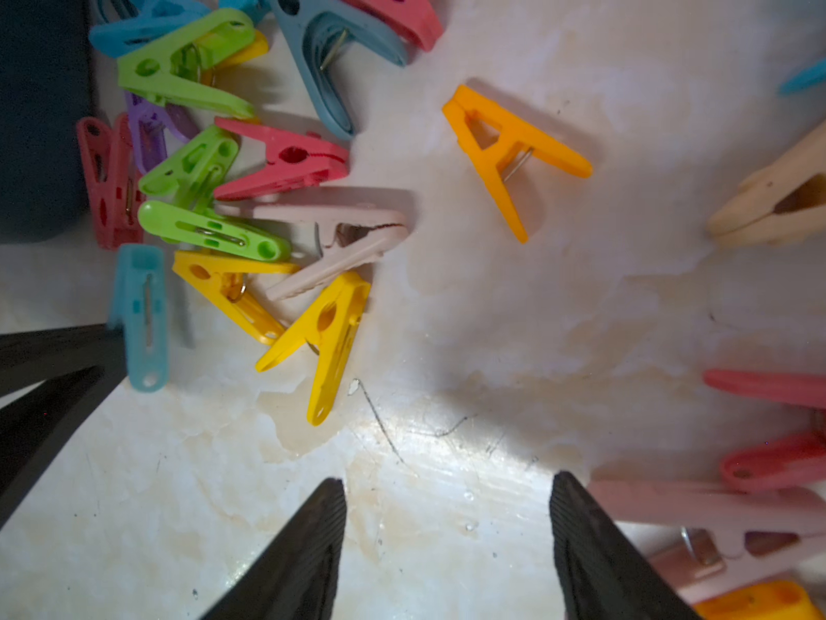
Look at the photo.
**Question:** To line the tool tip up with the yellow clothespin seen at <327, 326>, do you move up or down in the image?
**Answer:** up

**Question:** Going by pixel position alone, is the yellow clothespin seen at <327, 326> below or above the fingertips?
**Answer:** above

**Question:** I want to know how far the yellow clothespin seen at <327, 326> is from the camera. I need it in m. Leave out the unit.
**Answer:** 0.133

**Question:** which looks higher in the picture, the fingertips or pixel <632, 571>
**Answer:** the fingertips

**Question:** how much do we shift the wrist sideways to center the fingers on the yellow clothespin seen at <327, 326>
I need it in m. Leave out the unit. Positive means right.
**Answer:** -0.048

